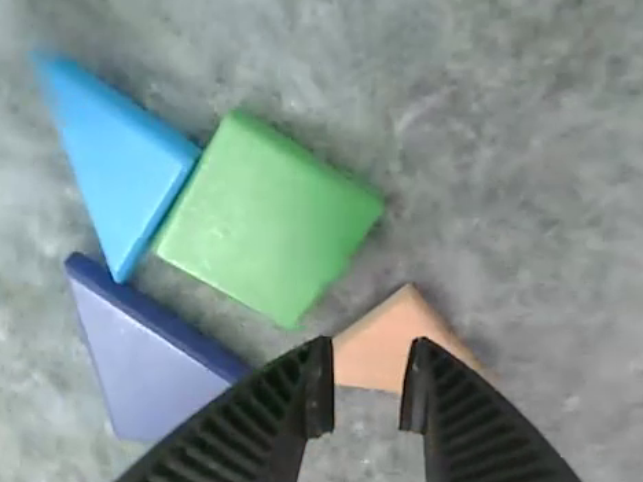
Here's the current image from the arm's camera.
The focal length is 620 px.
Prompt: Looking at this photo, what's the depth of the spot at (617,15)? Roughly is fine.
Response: Approximately 11 cm

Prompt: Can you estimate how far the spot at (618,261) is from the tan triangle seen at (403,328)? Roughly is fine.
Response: Approximately 5 cm

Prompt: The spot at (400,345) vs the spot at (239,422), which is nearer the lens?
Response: The spot at (239,422)

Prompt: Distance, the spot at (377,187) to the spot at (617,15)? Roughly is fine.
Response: Approximately 6 cm

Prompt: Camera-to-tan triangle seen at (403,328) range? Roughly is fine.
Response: Approximately 14 cm

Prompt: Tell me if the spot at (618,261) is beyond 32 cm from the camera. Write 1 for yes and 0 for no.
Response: 0

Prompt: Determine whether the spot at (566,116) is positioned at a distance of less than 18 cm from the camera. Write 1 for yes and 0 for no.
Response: 1

